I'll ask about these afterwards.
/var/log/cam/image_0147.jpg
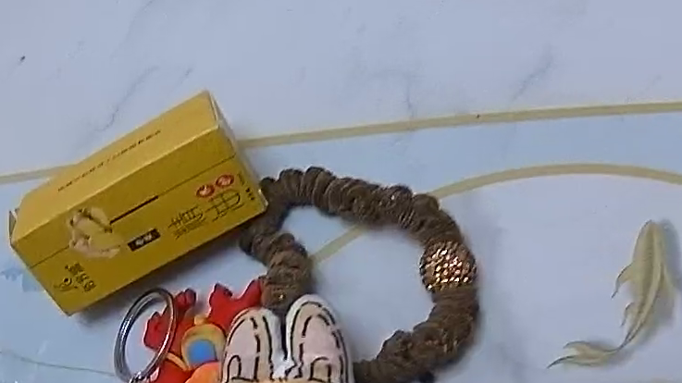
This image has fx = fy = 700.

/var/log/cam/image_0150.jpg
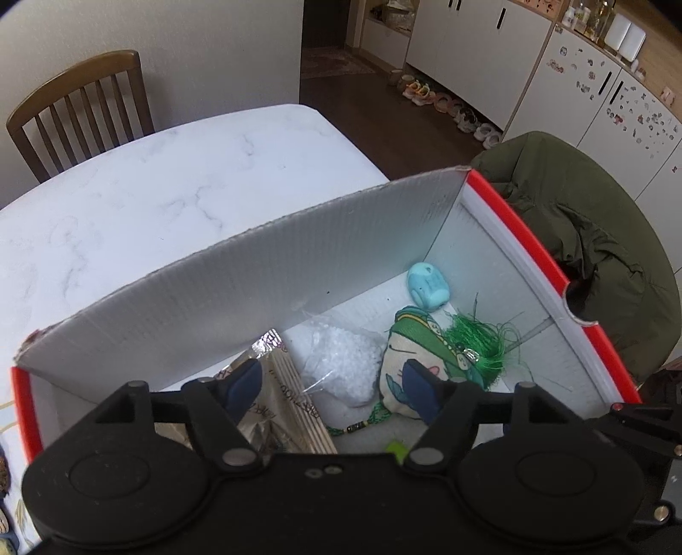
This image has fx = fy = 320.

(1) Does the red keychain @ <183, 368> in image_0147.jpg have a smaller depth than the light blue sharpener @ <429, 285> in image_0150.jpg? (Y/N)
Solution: Y
